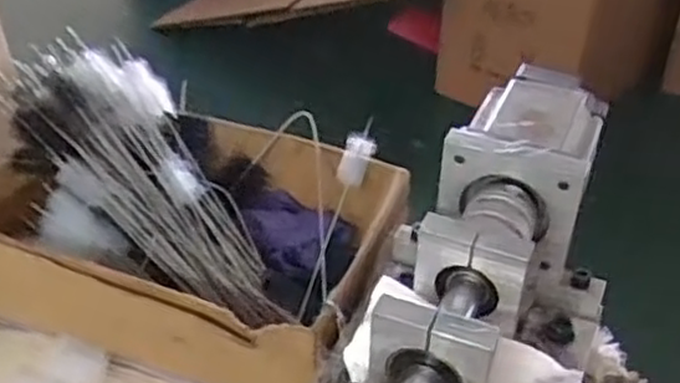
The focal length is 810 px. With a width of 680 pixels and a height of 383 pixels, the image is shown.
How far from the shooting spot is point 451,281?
1.445 ft

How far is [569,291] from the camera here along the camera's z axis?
506 mm

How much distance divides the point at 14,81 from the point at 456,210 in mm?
338

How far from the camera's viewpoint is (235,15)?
247.5 cm

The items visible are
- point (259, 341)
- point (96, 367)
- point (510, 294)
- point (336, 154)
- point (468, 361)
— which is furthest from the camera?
point (336, 154)

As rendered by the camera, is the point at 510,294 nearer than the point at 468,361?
No

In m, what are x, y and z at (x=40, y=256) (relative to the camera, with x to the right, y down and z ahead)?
(-0.193, 0.043, 0.532)

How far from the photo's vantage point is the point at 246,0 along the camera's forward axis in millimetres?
2447

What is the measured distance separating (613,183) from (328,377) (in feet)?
4.256

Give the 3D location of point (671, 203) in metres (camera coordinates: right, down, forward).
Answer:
(0.663, 0.023, 1.577)

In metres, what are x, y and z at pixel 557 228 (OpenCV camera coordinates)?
(0.133, 0.022, 0.485)

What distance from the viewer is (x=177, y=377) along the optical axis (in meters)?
0.569

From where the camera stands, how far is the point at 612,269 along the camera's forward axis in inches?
67.10

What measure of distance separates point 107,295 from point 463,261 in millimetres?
237

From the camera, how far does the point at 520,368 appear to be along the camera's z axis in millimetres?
442

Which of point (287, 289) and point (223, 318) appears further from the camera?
point (287, 289)

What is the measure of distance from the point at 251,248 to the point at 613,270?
1293mm

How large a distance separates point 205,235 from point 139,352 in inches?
3.74

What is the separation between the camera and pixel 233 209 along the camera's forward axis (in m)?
0.617

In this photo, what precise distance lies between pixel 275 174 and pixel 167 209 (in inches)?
4.00

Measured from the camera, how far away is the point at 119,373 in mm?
568

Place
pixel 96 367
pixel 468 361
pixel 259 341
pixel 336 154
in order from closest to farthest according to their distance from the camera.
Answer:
pixel 468 361, pixel 259 341, pixel 96 367, pixel 336 154
